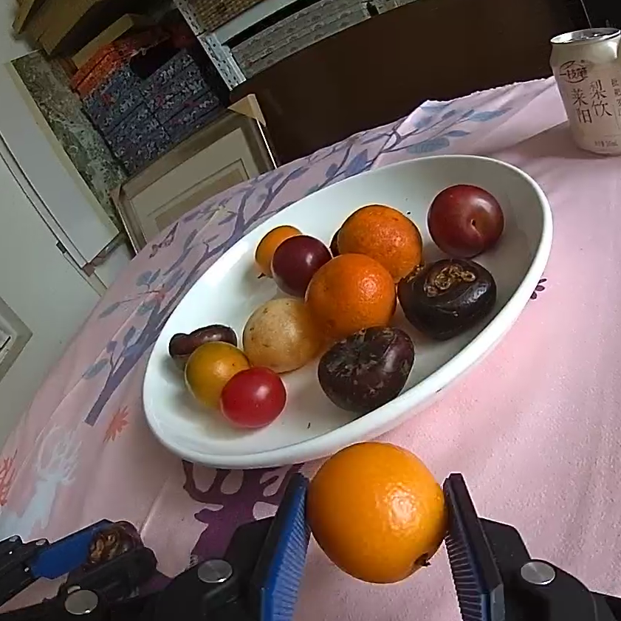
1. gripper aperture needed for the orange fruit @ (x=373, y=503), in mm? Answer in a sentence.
A grasp on the orange fruit @ (x=373, y=503) requires a jaw opening of about 33 millimeters.
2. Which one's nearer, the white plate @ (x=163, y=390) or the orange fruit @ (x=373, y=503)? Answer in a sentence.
Looking at the white plate @ (x=163, y=390) and the orange fruit @ (x=373, y=503), the camera sits closer to the orange fruit.
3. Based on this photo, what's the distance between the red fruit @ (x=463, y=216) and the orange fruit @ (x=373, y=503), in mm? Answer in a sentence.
Going straight from the red fruit @ (x=463, y=216) to the orange fruit @ (x=373, y=503) covers 169 millimeters.
